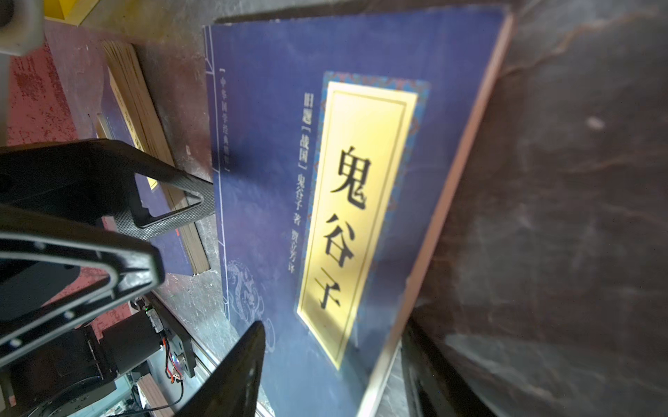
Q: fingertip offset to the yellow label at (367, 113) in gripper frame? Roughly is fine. right 0.01 metres, up 0.08 metres and forward 0.01 metres
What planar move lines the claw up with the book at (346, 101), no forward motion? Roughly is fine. right 0.01 metres and up 0.08 metres
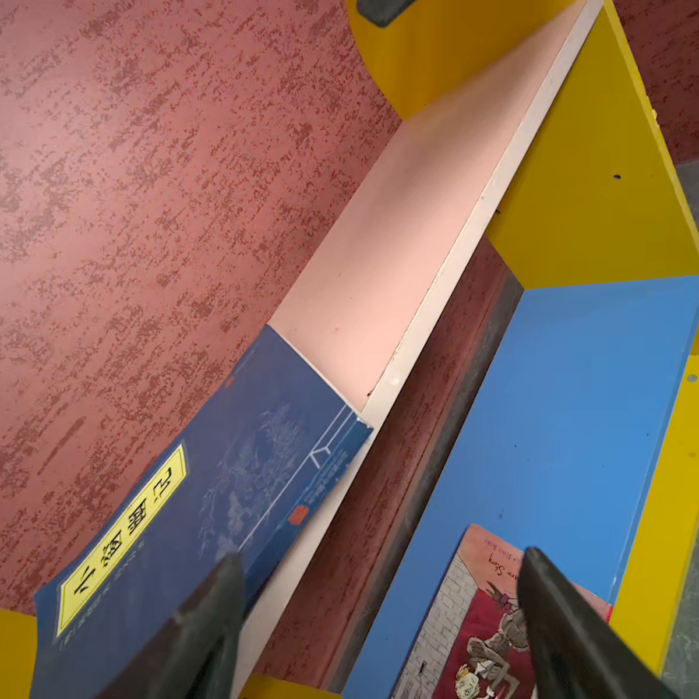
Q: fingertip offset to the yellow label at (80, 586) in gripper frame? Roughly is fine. left 0.15 metres, down 0.10 metres and forward 0.07 metres
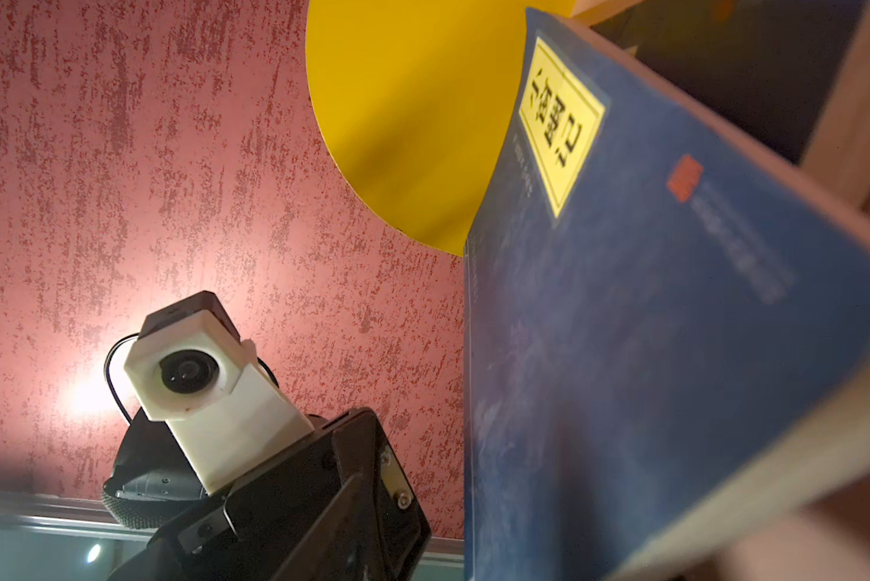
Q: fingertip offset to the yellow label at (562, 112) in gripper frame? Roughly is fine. right 0.03 metres, up 0.07 metres and forward 0.07 metres
